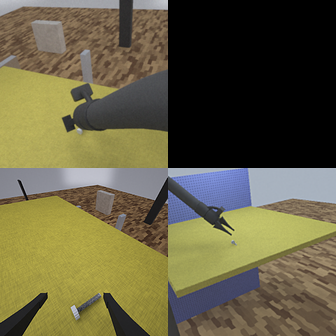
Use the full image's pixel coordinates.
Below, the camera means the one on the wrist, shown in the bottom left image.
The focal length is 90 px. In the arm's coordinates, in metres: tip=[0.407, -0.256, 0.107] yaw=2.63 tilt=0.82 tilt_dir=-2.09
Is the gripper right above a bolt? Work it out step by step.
Bolt: at (84, 306)
Spot straight below the gripper: (77, 307)
Offset right in the picture ≈ 0.011 m
Offset up in the picture ≈ -0.001 m
Picture right, in the arm's axes = (cos(yaw), sin(yaw)) = (cos(2.63), sin(2.63)) = (-0.872, 0.490)
Picture up, in the arm's axes = (-sin(yaw), cos(yaw)) = (-0.490, -0.872)
Move = offset right · picture right + offset up · picture up = 0.011 · (-0.872, 0.490) + (-0.001) · (-0.490, -0.872) = (-0.009, 0.006) m
Goal = tip + move = (0.407, -0.256) + (-0.009, 0.006) = (0.398, -0.250) m
Length of the move = √((-0.009)² + 0.006²) = 0.011 m
Lined up (within 0.02 m)? 0.011 < 0.02, so yes
